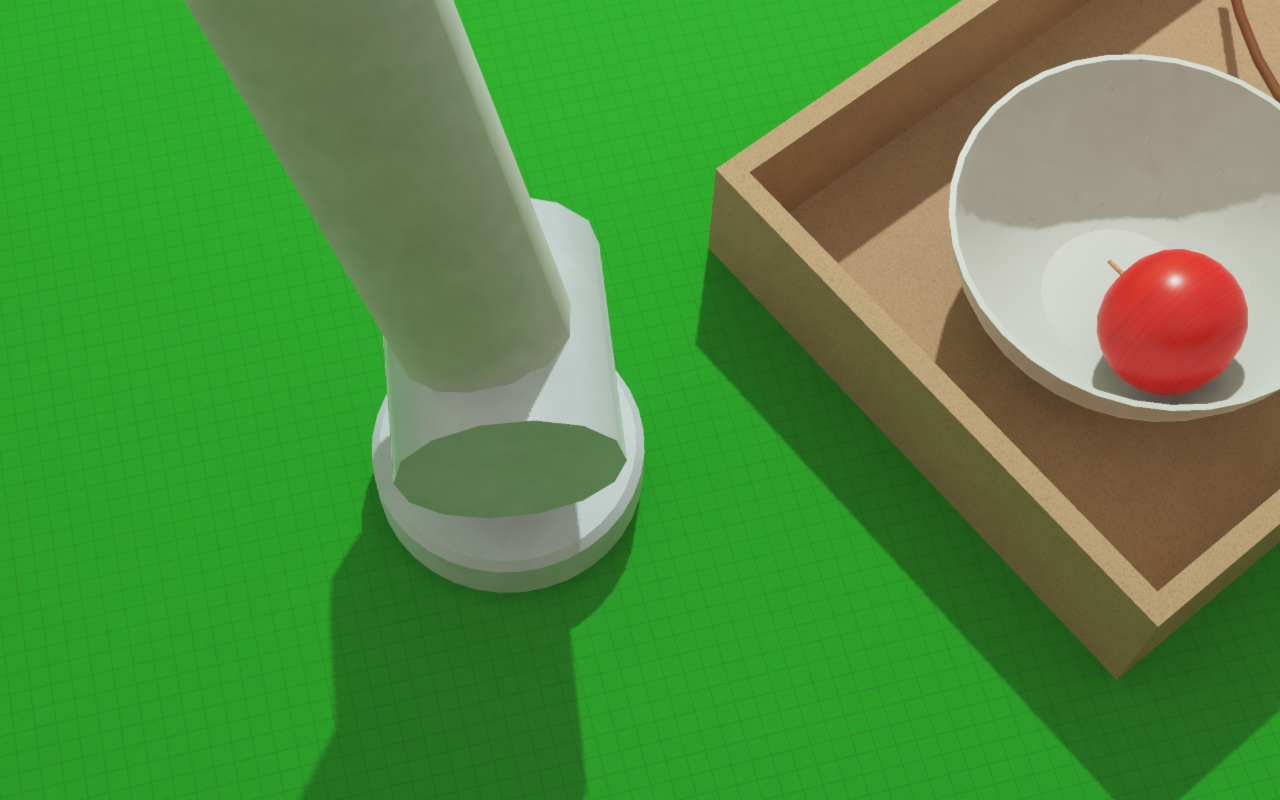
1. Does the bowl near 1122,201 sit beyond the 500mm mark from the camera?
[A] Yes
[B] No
A
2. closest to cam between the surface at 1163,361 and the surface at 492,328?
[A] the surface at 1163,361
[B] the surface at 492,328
B
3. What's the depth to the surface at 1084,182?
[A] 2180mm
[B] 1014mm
B
